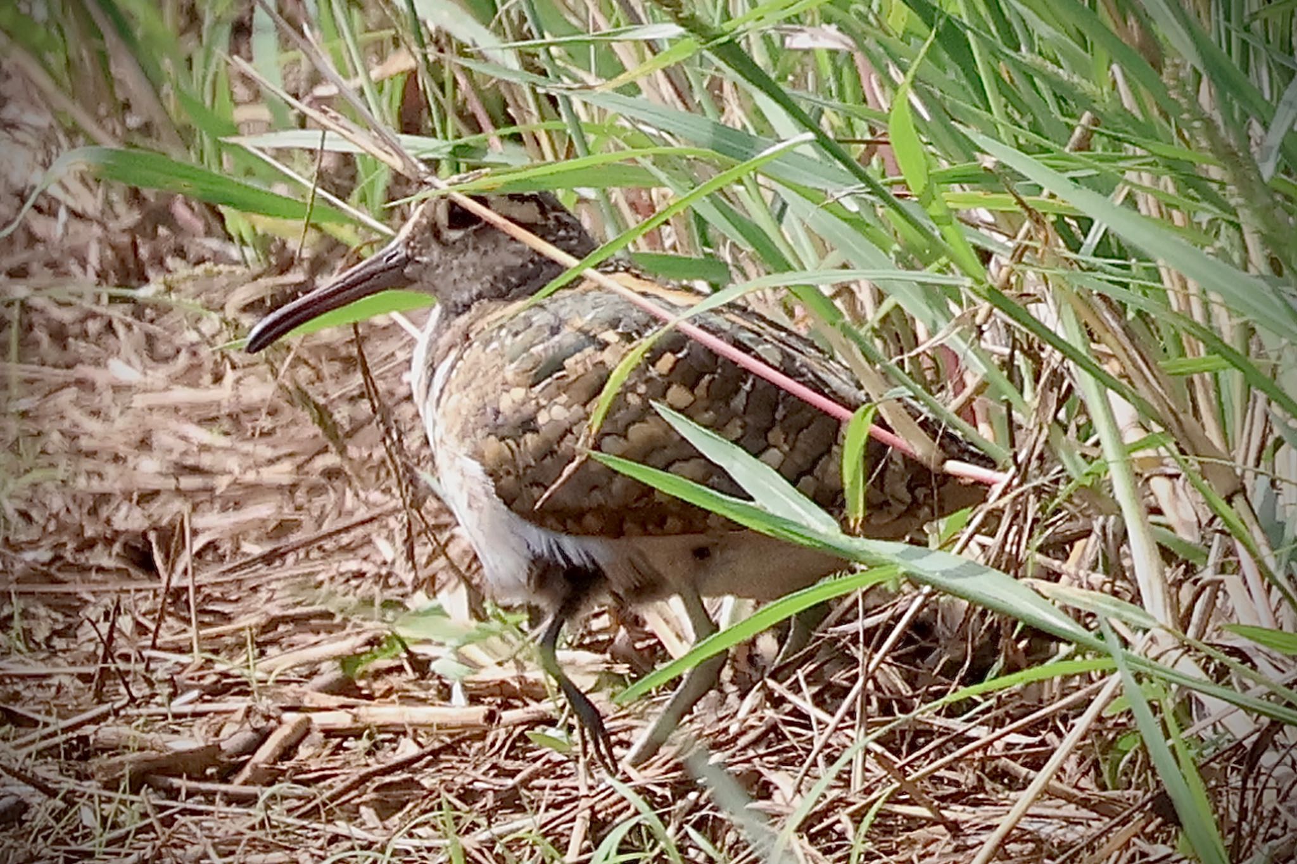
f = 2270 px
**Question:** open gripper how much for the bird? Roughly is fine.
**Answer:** 9 cm wide.

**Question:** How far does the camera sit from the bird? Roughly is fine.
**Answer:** About 55 cm from the camera.

